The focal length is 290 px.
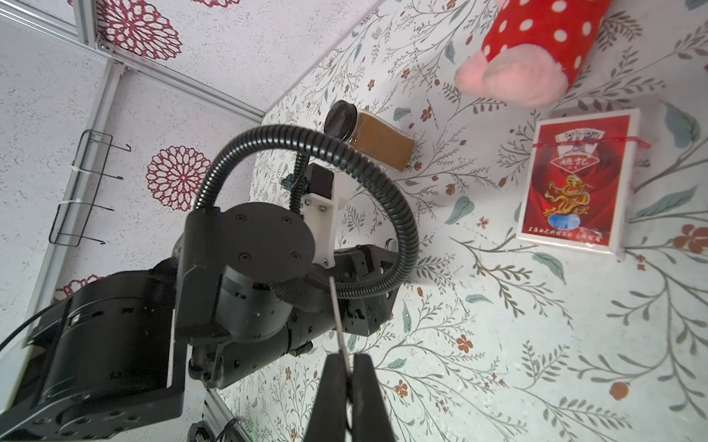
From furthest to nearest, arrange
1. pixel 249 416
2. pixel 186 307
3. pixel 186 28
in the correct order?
pixel 186 28
pixel 249 416
pixel 186 307

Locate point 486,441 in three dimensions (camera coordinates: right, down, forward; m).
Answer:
(0.104, 0.162, 0.235)

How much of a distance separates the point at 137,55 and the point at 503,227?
91.7cm

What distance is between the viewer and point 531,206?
22.0 cm

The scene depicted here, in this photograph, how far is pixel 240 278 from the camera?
13.7cm

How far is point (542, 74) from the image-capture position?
18.7 centimetres

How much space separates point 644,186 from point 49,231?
94.3 centimetres

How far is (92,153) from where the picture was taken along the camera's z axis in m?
0.647

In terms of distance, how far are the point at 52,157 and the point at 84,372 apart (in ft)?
2.439

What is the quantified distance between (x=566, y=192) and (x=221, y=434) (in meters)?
0.674

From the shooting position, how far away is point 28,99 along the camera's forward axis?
1.978 ft

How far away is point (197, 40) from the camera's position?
0.648 metres

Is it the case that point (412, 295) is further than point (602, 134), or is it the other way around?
point (412, 295)

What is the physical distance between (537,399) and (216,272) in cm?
23.2

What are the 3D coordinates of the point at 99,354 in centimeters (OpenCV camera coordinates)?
(-13.3, 6.5, 15.2)

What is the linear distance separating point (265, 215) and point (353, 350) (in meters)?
0.261

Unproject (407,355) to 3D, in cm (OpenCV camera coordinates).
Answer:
(5.6, 13.0, 30.7)

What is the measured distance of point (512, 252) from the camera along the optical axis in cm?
24.4

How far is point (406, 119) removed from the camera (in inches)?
14.56

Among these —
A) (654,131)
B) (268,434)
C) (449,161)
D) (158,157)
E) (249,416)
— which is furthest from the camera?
(158,157)

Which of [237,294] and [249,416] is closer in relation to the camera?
[237,294]

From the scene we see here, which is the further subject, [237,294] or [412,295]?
[412,295]

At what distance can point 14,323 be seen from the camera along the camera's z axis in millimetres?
573
